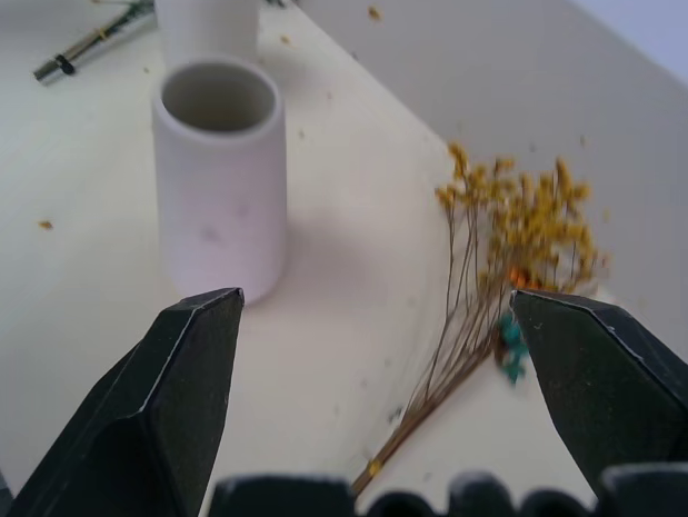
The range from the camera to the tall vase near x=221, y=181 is 19.6 cm.
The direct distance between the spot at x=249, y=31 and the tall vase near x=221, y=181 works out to 20.4 cm.
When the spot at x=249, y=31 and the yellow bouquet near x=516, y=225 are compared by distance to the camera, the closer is the yellow bouquet near x=516, y=225.
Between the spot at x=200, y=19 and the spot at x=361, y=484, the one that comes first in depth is the spot at x=361, y=484.
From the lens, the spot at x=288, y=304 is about 29.9 cm away.
